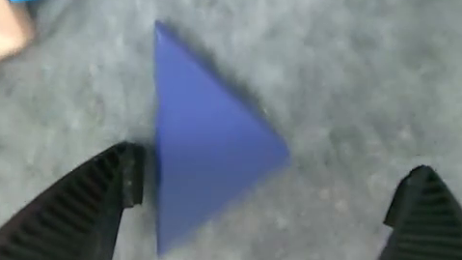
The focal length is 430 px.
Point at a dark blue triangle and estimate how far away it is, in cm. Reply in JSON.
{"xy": [199, 135], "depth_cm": 10.9}
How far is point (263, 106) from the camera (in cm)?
11.6
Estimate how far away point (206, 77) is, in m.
0.104
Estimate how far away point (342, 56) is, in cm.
11.2
